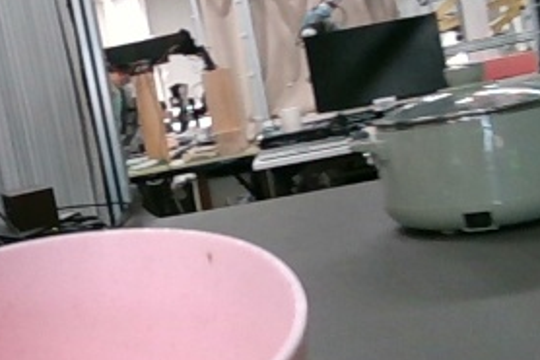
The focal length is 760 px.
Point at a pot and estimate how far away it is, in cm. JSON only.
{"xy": [490, 156], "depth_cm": 82.4}
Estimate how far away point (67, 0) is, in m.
1.56
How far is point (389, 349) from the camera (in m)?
0.56
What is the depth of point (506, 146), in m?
0.82
